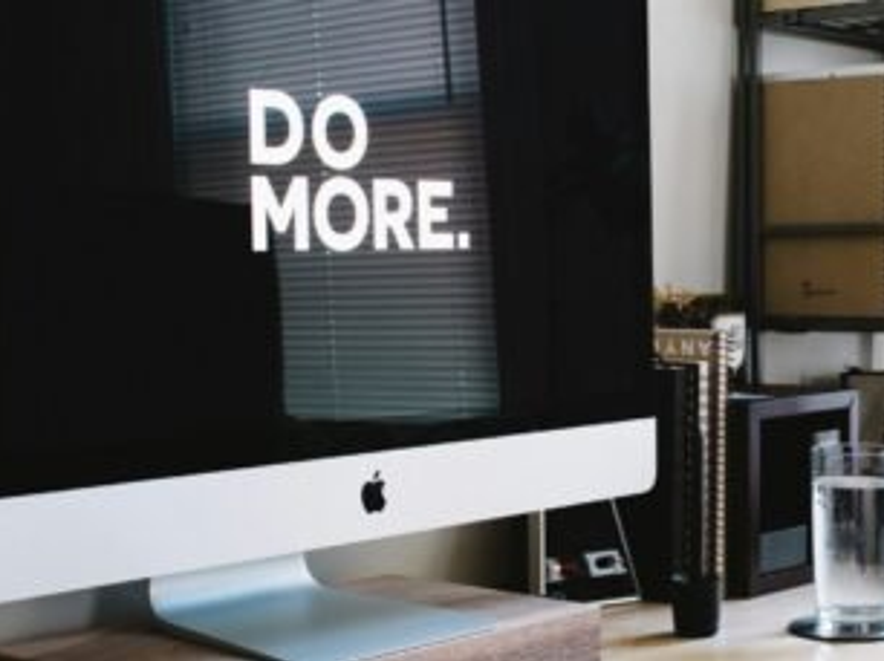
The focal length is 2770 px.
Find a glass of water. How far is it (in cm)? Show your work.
Position in the image: (853, 544)
Opposite edges: (853, 639), (856, 443)
Span in pixels = √((856 − 853)² + (639 − 443)²) = 196 px
Actual span ≈ 15.0 cm
Distance = focal length × actual span ÷ span in pixels = 2770 × 15.0 ÷ 196 = 212.0 cm
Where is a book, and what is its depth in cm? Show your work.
Position in the image: (850, 186)
Opposite edges: (850, 67), (853, 316)
Span in pixels = √((853 − 850)² + (316 − 67)²) = 249 px
Actual span ≈ 22.4 cm
Distance = focal length × actual span ÷ span in pixels = 2770 × 22.4 ÷ 249 = 249.2 cm
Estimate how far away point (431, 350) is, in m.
1.924
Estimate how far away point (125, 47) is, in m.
1.745
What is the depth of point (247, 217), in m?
1.808
